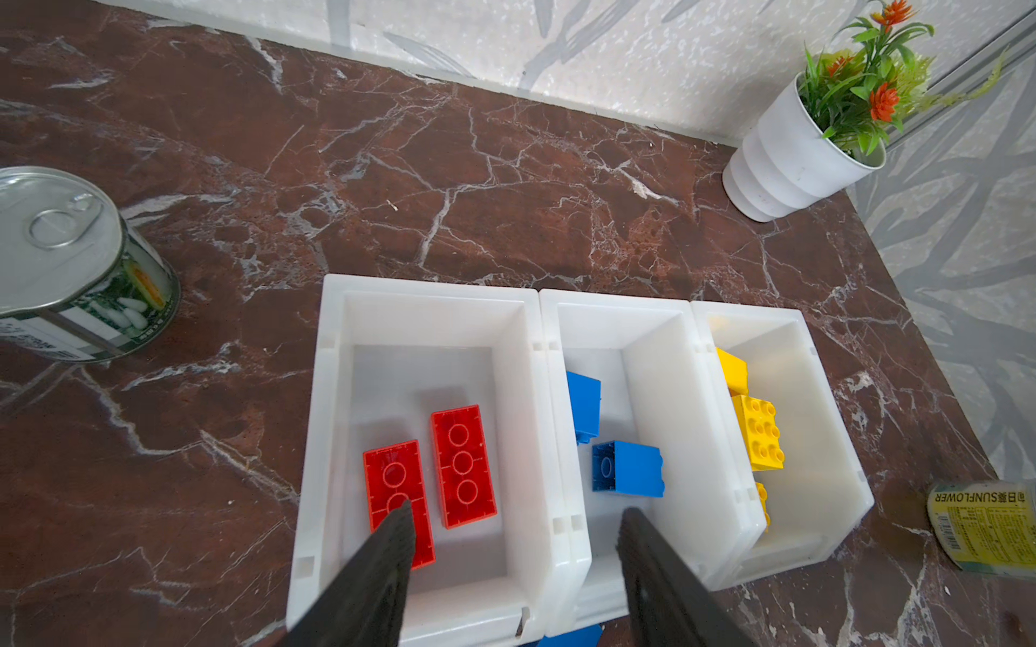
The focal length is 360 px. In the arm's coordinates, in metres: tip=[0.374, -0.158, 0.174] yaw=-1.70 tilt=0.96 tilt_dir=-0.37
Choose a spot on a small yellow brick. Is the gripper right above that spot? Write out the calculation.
Small yellow brick: at (761, 432)
Going straight down, the gripper lands at: (429, 520)
Error right in the image ~ 0.234 m
Error up in the image ~ 0.054 m
Image right, in the arm's axes = (cos(yaw), sin(yaw)) = (cos(-1.70), sin(-1.70)) = (-0.129, -0.992)
Image up, in the arm's axes = (-sin(yaw), cos(yaw)) = (0.992, -0.129)
Move = error right * image right + error up * image up = 0.234 * (-0.129, -0.992) + 0.054 * (0.992, -0.129) = (0.023, -0.239) m
Goal = tip + move = (0.374, -0.158) + (0.023, -0.239) = (0.397, -0.397) m
Length of the move = sqrt(0.023**2 + (-0.239)**2) = 0.240 m
Lined up (within 0.02 m)? 0.240 >= 0.02, so no
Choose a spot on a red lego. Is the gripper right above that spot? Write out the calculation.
Red lego: at (465, 497)
Going straight down, the gripper lands at: (429, 520)
Error right in the image ~ 0.019 m
Error up in the image ~ 0.012 m
Image right, in the arm's axes = (cos(yaw), sin(yaw)) = (cos(-1.70), sin(-1.70)) = (-0.129, -0.992)
Image up, in the arm's axes = (-sin(yaw), cos(yaw)) = (0.992, -0.129)
Move = error right * image right + error up * image up = 0.019 * (-0.129, -0.992) + 0.012 * (0.992, -0.129) = (0.009, -0.020) m
Goal = tip + move = (0.374, -0.158) + (0.009, -0.020) = (0.383, -0.178) m
Length of the move = sqrt(0.009**2 + (-0.020)**2) = 0.022 m
Lined up (within 0.02 m)? 0.022 >= 0.02, so no
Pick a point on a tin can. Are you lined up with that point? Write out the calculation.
Tin can: at (88, 286)
Going straight down, the gripper lands at: (429, 520)
Error right in the image ~ -0.174 m
Error up in the image ~ 0.093 m
Image right, in the arm's axes = (cos(yaw), sin(yaw)) = (cos(-1.70), sin(-1.70)) = (-0.129, -0.992)
Image up, in the arm's axes = (-sin(yaw), cos(yaw)) = (0.992, -0.129)
Move = error right * image right + error up * image up = -0.174 * (-0.129, -0.992) + 0.093 * (0.992, -0.129) = (0.115, 0.161) m
Goal = tip + move = (0.374, -0.158) + (0.115, 0.161) = (0.489, 0.003) m
Length of the move = sqrt(0.115**2 + 0.161**2) = 0.198 m
Lined up (within 0.02 m)? 0.198 >= 0.02, so no
